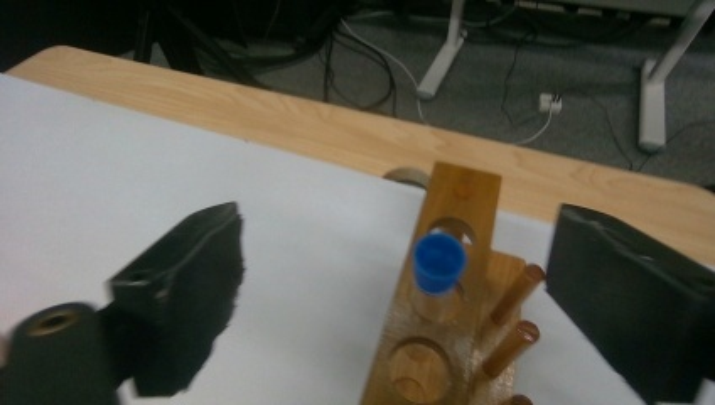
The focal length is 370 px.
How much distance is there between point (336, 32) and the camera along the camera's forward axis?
5.644 feet

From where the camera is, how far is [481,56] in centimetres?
152.1

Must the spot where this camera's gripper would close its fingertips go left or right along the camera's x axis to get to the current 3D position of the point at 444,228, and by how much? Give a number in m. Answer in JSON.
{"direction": "right", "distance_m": 0.031}

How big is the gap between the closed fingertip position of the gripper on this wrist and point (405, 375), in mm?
120

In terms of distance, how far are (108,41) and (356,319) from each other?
1518 millimetres

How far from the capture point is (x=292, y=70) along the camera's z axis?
1.55 meters

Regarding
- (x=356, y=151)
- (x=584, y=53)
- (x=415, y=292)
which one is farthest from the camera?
(x=584, y=53)

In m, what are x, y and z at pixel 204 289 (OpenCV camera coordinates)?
(-0.029, 0.017, 0.069)

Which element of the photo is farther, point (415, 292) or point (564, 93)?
point (564, 93)

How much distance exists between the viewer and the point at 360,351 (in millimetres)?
219

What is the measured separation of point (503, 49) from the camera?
1.55 meters

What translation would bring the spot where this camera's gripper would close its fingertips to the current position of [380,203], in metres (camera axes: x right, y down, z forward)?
(0.009, -0.005, 0.176)

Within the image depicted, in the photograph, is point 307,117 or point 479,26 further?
point 479,26

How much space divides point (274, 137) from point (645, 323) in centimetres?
35.0

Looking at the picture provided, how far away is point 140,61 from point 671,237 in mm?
1570

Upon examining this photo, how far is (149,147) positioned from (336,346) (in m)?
0.26

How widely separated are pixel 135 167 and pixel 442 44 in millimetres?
1541

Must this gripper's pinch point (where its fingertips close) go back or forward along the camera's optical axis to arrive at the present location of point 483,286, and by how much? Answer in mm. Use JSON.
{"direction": "forward", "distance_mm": 40}

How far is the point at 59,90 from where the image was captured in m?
0.41

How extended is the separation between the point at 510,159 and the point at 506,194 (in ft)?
0.15

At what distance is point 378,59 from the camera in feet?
5.11

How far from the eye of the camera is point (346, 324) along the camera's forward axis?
0.23 m

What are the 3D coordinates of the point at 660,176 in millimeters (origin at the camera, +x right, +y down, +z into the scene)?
(915, -77, 1096)

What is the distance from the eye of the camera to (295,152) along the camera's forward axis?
0.36m

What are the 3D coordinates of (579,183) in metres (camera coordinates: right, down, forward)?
(0.193, -0.016, 0.316)

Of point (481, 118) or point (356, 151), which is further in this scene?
point (481, 118)

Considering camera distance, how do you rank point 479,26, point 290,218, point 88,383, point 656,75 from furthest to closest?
point 479,26, point 656,75, point 290,218, point 88,383
